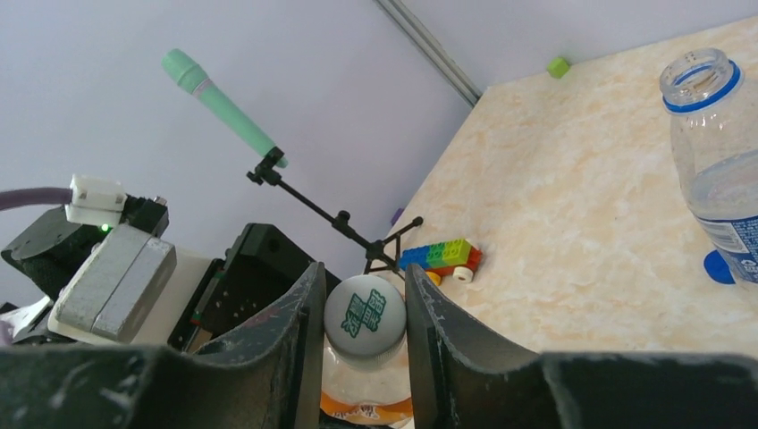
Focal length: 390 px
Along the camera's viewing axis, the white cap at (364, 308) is 107 millimeters out.
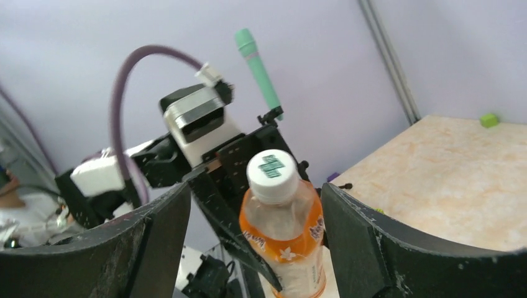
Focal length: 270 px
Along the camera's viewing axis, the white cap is 157 millimeters out.
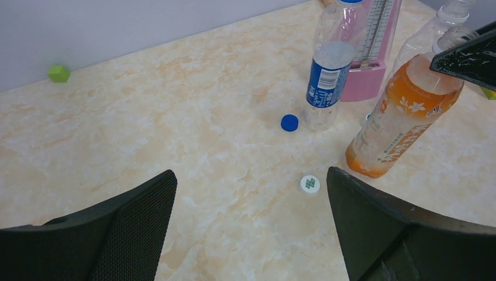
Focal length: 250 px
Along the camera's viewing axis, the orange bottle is 238 millimeters out.
